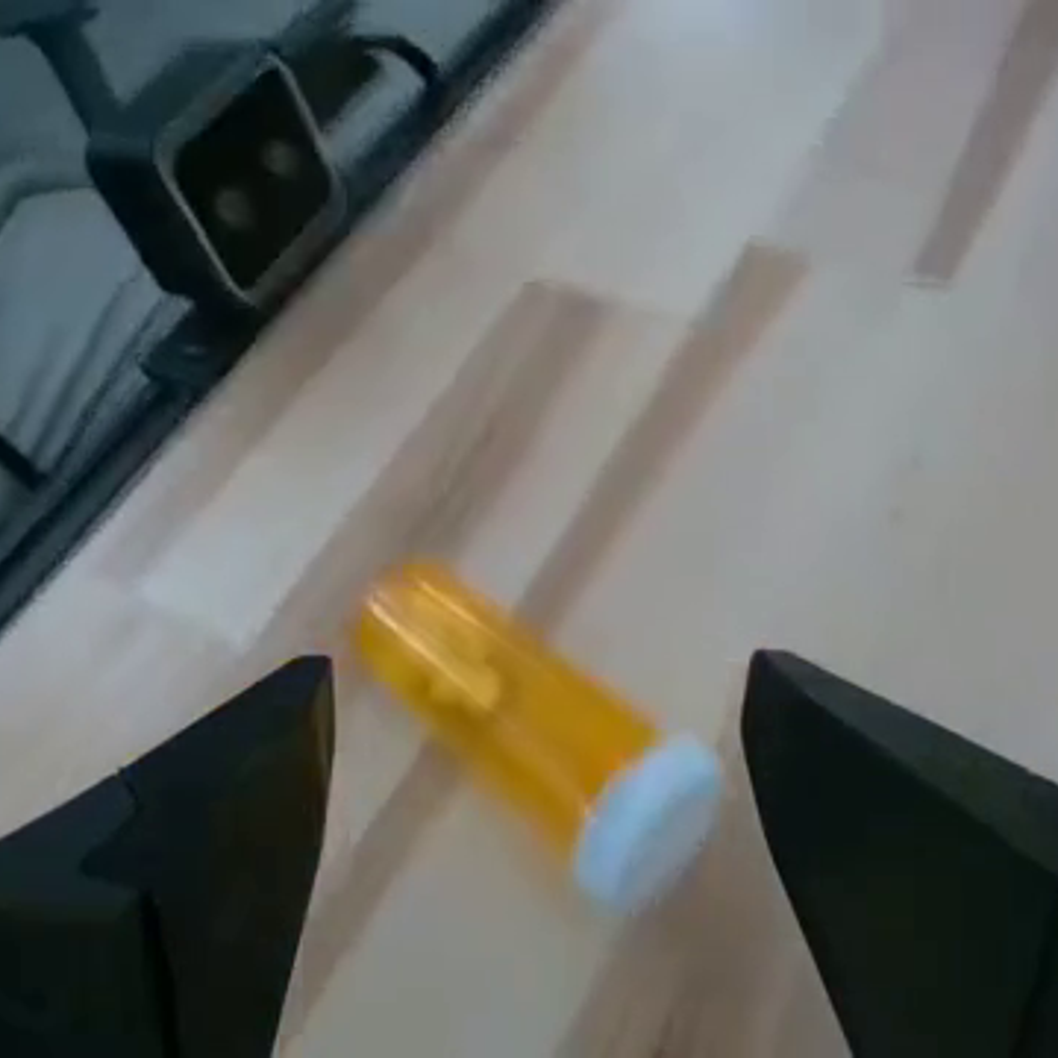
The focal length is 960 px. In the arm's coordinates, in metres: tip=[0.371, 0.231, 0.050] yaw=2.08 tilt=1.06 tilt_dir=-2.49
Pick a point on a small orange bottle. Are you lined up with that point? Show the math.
Small orange bottle: at (615, 783)
Going straight down, the gripper lands at: (588, 800)
Error right in the image ≈ 0.005 m
Error up in the image ≈ 0.002 m
Image right, in the arm's axes = (cos(yaw), sin(yaw)) = (cos(2.08), sin(2.08)) = (-0.487, 0.873)
Image up, in the arm's axes = (-sin(yaw), cos(yaw)) = (-0.873, -0.487)
Move = error right * image right + error up * image up = 0.005 * (-0.487, 0.873) + 0.002 * (-0.873, -0.487) = (-0.004, 0.003) m
Goal = tip + move = (0.371, 0.231) + (-0.004, 0.003) = (0.367, 0.234) m
Distance to move = sqrt((-0.004)^2 + 0.003^2) = 0.005 m
Lined up (within 0.02 m)? 0.005 < 0.02, so yes
